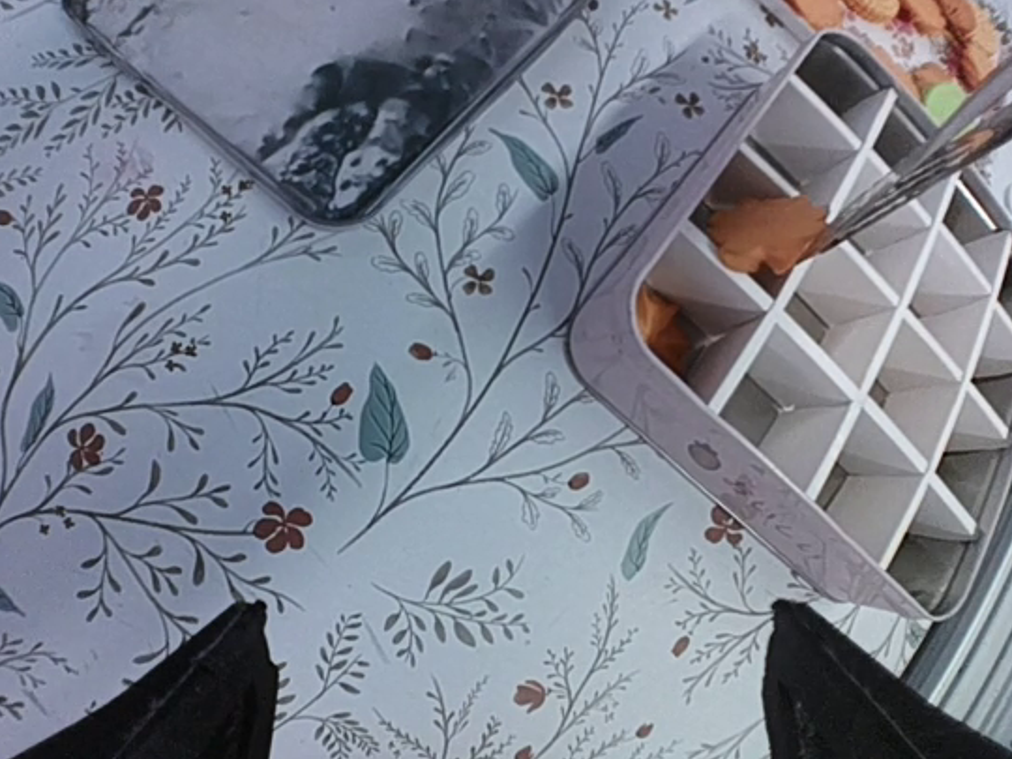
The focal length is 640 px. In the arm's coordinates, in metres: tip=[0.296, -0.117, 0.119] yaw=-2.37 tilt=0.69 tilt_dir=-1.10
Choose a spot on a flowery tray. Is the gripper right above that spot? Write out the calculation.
Flowery tray: at (849, 409)
Where the gripper would land: (439, 547)
Gap right in the image ≈ 0.132 m
Gap up in the image ≈ 0.042 m
Image right, in the arm's axes = (cos(yaw), sin(yaw)) = (cos(-2.37), sin(-2.37)) = (-0.717, -0.697)
Image up, in the arm's axes = (-sin(yaw), cos(yaw)) = (0.697, -0.717)
Move = gap right * image right + gap up * image up = 0.132 * (-0.717, -0.697) + 0.042 * (0.697, -0.717) = (-0.065, -0.122) m
Goal = tip + move = (0.296, -0.117) + (-0.065, -0.122) = (0.231, -0.239) m
Distance to move = sqrt((-0.065)^2 + (-0.122)^2) = 0.138 m
Lined up (within 0.02 m)? 0.138 >= 0.02, so no
